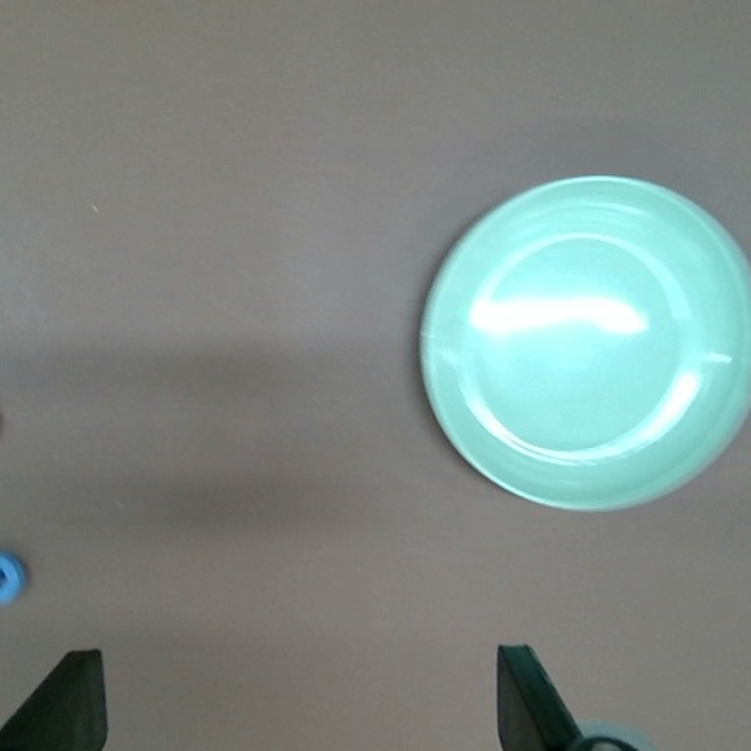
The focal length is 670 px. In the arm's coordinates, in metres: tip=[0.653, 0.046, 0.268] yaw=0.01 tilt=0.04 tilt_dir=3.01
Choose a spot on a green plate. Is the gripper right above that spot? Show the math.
Green plate: pixel (595, 326)
Where the gripper would land: (342, 463)
Offset right in the picture ≈ 0.156 m
Offset up in the picture ≈ 0.085 m
Picture right, in the arm's axes = (cos(yaw), sin(yaw)) = (cos(0.01), sin(0.01)) = (1.000, 0.010)
Picture up, in the arm's axes = (-sin(yaw), cos(yaw)) = (-0.010, 1.000)
Move = offset right × picture right + offset up × picture up = 0.156 × (1.000, 0.010) + 0.085 × (-0.010, 1.000) = (0.155, 0.087) m
Goal = tip + move = (0.653, 0.046) + (0.155, 0.087) = (0.808, 0.133) m
Distance to move = √(0.155² + 0.087²) = 0.178 m
Lined up (within 0.02 m)? 0.178 ≥ 0.02, so no
